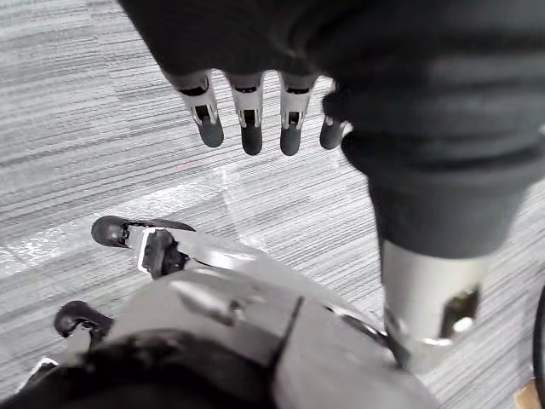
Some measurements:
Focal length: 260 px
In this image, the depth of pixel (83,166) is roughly 19.7 in.
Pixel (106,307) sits 20.6 in from the camera.
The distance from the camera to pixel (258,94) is 6.2 in.
